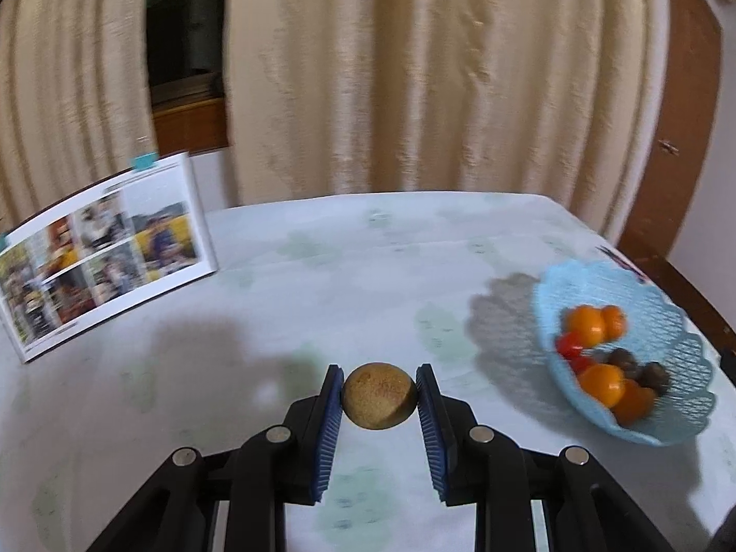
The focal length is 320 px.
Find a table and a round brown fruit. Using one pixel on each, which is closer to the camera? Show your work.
Table: at (290, 314), depth ≈ 28.5 cm
Round brown fruit: at (379, 395), depth ≈ 10.8 cm
Comparison: 10.8 < 28.5
Closer to the camera: round brown fruit
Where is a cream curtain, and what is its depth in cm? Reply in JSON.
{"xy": [435, 81], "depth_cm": 58.2}
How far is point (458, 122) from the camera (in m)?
0.61
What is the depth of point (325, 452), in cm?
7.8
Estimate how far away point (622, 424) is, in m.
0.18
